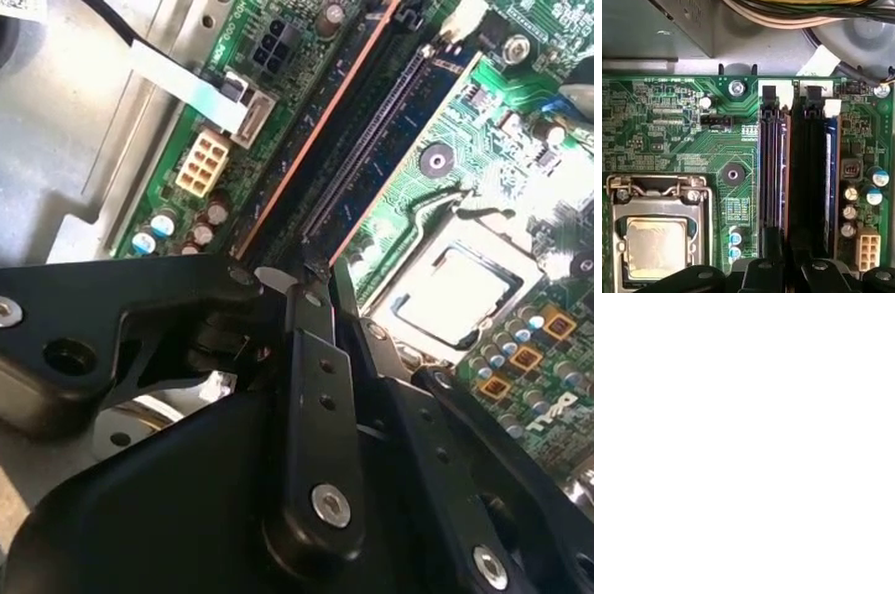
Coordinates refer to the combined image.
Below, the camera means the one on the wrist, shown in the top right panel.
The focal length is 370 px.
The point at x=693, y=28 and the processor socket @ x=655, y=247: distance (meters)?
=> 0.114 m
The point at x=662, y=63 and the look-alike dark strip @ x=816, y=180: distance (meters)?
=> 0.096 m
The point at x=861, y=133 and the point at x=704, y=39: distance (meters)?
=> 0.090 m
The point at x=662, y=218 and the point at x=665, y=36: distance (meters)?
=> 0.099 m
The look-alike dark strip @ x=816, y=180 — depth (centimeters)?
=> 16.9 cm
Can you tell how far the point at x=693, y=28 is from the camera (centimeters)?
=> 13.1 cm
